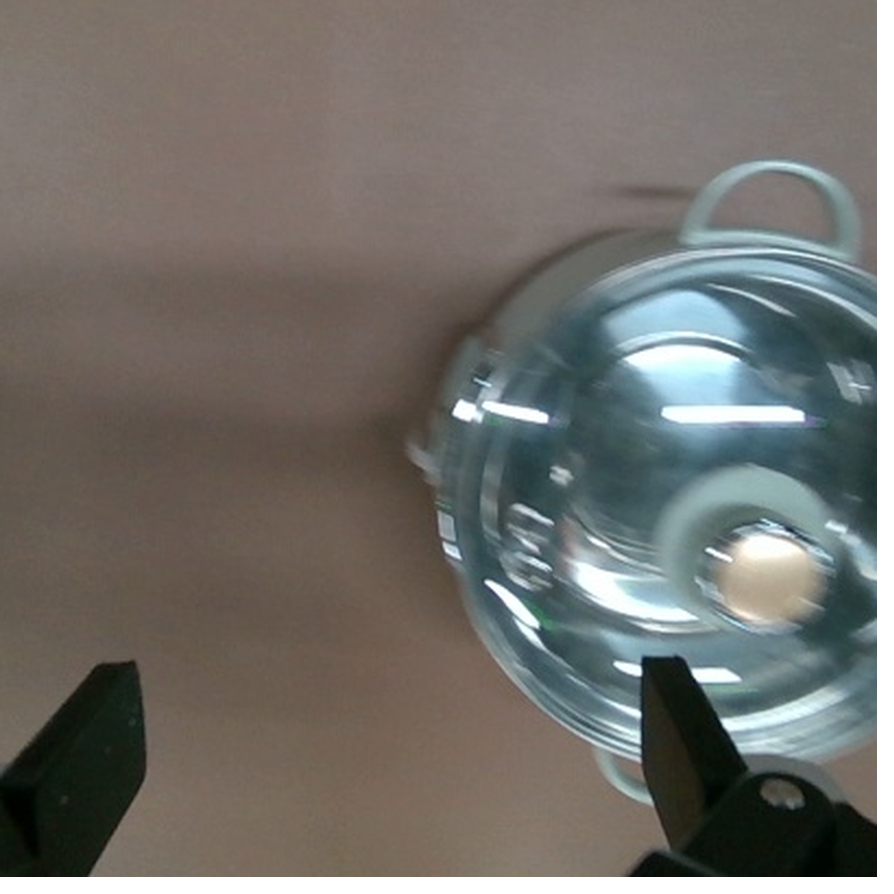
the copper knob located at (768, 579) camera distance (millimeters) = 317
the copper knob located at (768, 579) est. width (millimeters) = 39
